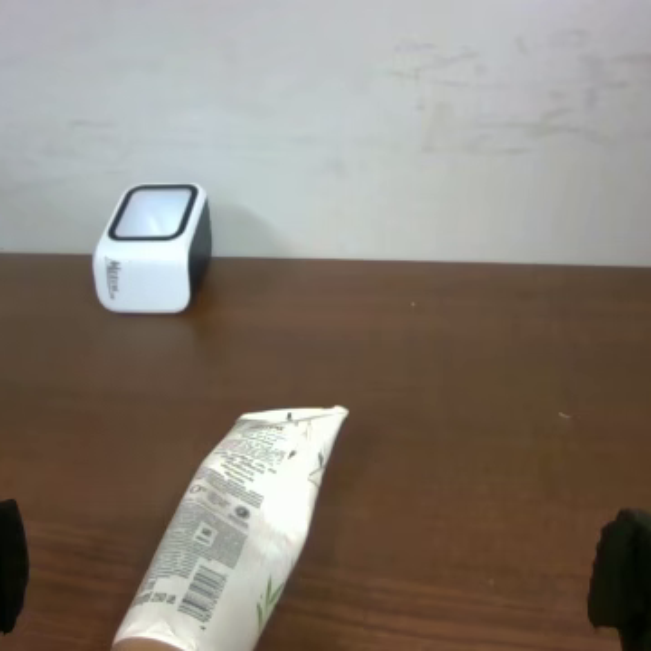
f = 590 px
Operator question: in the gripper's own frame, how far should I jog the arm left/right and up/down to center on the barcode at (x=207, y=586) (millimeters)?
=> Shift 38 millimeters left and 125 millimeters down.
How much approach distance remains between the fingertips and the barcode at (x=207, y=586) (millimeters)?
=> It's 100 millimeters.
